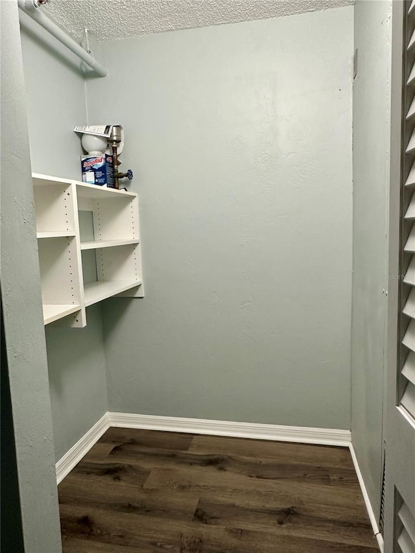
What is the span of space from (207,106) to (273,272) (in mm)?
1052

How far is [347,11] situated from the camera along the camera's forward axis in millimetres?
1936

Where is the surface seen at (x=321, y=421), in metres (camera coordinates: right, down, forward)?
(0.68, 0.87, 2.17)

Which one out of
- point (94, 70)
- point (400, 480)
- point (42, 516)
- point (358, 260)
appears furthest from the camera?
point (94, 70)

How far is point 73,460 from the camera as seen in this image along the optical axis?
2.05 meters

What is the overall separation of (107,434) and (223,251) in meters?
1.39

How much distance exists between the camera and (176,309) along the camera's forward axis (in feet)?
7.54

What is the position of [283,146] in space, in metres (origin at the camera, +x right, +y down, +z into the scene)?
(0.43, -0.74, 2.06)

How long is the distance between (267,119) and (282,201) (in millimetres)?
471

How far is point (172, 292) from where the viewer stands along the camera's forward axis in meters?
2.29

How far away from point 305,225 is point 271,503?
143cm

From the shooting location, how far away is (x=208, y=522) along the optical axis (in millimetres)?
1595

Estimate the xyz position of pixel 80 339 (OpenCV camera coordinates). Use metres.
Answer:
(-0.76, 0.38, 2.18)

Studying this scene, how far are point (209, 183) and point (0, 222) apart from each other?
1.50 meters

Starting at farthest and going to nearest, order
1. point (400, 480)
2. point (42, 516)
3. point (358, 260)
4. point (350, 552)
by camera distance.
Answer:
point (358, 260) > point (350, 552) > point (42, 516) > point (400, 480)

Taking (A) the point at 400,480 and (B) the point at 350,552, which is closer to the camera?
(A) the point at 400,480

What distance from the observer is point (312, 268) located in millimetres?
2107

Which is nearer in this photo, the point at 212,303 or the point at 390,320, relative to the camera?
the point at 390,320

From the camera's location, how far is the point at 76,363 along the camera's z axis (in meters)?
2.14

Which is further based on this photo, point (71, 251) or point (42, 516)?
point (71, 251)

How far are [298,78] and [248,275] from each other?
1.14 metres

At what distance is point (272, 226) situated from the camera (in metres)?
2.12

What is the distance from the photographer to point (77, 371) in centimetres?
215
